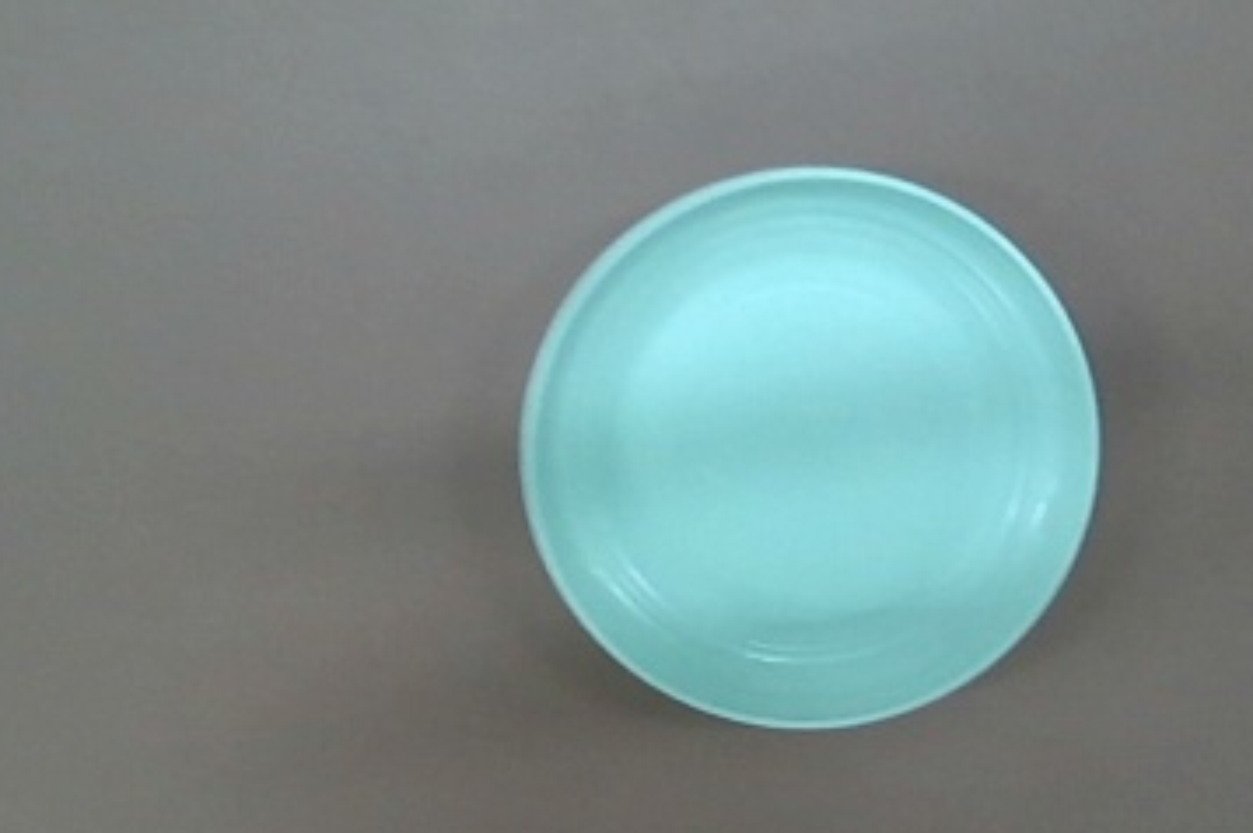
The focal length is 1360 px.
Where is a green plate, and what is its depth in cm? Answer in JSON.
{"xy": [810, 432], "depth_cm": 48.6}
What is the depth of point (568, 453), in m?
0.478
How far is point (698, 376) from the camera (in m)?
0.481
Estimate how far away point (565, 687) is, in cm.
51.7
